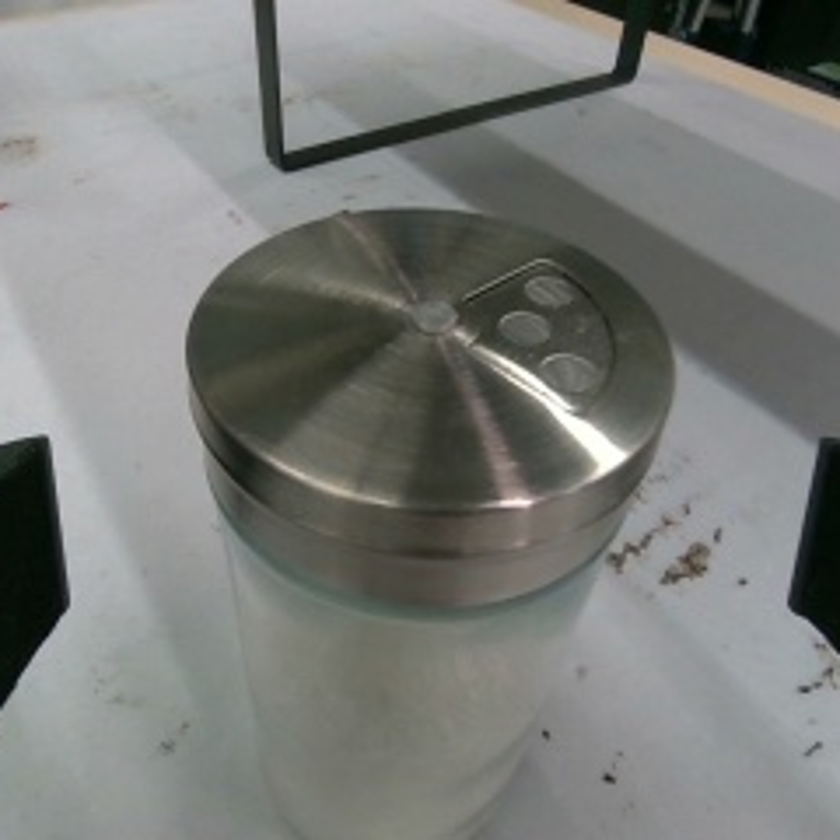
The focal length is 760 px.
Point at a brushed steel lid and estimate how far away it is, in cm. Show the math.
Position in the image: (432, 358)
Edges: (194, 407), (666, 407)
Apparent span = 666 − 194 = 472 px
Physical span ≈ 4.3 cm
Depth = focal length × physical span ÷ apparent span = 760 × 4.3 ÷ 472 = 6.9 cm
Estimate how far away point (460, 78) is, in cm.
39.7
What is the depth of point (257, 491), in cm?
6.8
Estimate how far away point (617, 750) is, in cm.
14.7
